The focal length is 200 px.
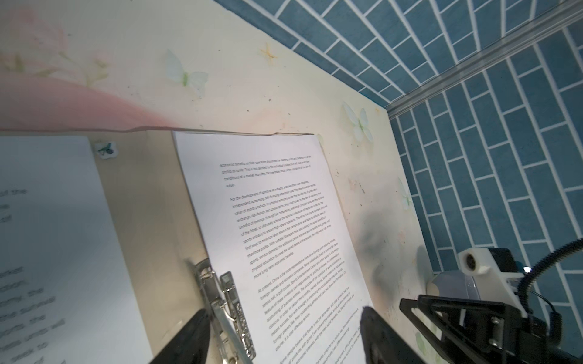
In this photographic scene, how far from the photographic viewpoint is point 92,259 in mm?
125

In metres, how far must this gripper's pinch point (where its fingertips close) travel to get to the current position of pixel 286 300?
0.131

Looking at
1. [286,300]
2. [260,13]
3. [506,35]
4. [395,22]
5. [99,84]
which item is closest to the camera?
[99,84]

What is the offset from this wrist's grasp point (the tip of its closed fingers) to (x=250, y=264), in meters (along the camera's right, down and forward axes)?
(-0.032, 0.010, 0.102)

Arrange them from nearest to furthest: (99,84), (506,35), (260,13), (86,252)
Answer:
(86,252) → (99,84) → (260,13) → (506,35)

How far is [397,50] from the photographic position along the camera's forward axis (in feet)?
1.415

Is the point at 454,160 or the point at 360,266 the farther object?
the point at 454,160

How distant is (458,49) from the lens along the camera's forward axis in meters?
0.467

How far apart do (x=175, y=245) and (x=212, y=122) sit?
0.119 metres

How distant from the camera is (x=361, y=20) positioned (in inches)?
13.70

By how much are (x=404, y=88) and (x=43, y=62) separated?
706mm

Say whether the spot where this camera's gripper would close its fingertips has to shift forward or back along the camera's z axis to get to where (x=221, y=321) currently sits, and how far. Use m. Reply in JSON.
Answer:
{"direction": "forward", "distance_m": 0.072}

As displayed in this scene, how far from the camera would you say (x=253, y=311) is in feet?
0.614

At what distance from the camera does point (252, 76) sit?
0.872ft

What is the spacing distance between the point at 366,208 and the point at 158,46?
0.375 metres

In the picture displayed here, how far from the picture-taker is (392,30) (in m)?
0.379

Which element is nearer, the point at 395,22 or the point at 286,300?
the point at 286,300

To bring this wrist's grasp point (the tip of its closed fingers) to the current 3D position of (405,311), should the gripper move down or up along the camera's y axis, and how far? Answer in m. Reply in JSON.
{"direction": "down", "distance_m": 0.085}

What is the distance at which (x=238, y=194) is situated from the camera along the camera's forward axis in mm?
207

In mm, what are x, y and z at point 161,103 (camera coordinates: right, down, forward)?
(-108, -77, 178)

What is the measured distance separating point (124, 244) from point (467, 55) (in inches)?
29.47

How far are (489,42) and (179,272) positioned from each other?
0.741 m

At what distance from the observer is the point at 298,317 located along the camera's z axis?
0.724 feet

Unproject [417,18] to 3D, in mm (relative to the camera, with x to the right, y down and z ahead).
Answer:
(240, -300, 364)

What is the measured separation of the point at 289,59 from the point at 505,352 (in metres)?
0.425

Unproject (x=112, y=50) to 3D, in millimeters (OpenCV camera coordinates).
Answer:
(-138, -110, 163)

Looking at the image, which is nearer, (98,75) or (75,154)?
(75,154)
